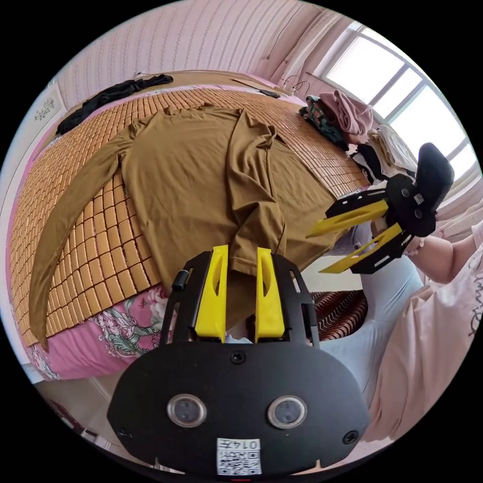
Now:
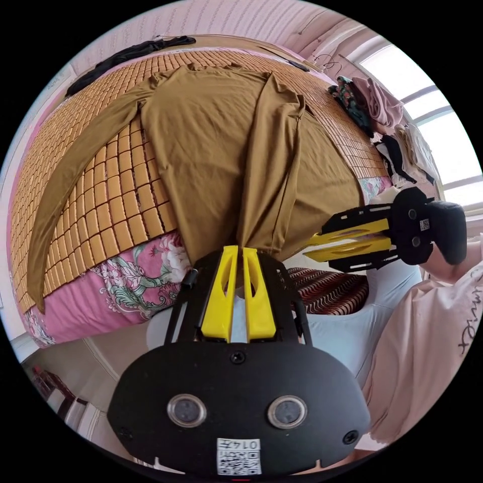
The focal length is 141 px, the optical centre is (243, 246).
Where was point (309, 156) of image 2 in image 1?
[284, 189]
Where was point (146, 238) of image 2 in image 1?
[135, 292]
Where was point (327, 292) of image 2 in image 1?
[325, 315]
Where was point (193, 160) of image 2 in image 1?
[170, 214]
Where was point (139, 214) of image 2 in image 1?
[126, 269]
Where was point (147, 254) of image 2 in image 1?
[137, 306]
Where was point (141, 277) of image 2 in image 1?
[134, 327]
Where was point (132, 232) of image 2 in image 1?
[122, 286]
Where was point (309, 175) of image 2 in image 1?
[286, 209]
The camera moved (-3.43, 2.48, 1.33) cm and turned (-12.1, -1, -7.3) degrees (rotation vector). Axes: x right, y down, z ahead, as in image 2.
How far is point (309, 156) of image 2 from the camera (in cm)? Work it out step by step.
In image 1: (284, 189)
Lens distortion: too large to triangulate
Depth by eye ≈ 31.1 cm
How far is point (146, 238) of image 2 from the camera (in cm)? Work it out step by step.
In image 1: (135, 292)
Lens distortion: too large to triangulate
Depth by eye ≈ 19.5 cm
